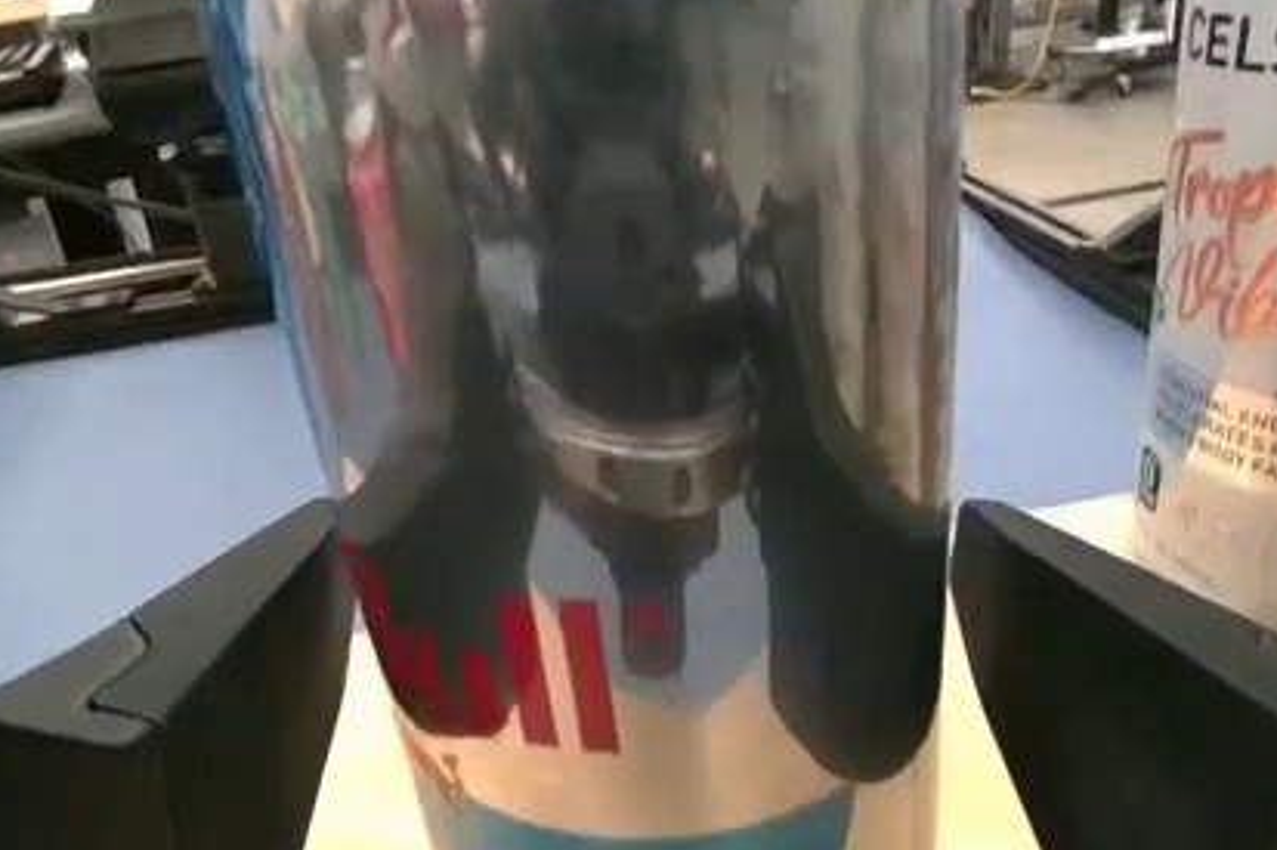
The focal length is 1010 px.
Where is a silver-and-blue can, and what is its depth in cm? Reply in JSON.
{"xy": [595, 372], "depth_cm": 6.9}
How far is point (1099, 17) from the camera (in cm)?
343.3
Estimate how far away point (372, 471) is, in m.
0.078
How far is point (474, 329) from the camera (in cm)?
6.9
